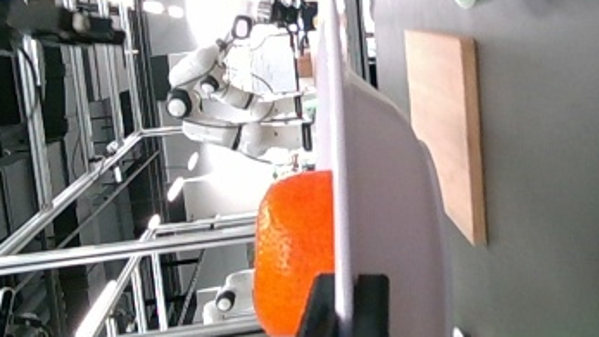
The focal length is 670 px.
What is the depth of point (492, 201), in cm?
73.0
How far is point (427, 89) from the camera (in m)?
0.94
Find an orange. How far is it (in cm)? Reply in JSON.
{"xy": [294, 247], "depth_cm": 21.1}
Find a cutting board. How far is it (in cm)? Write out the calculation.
Position in the image: (442, 89)
Edges: (439, 33), (451, 219)
Span in pixels = √((451 - 439)² + (219 - 33)²) = 186 px
True span ≈ 24.3 cm
Distance from the camera = focal length · true span / span in pixels = 670 · 24.3 / 186 = 87.5 cm
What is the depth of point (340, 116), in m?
0.18
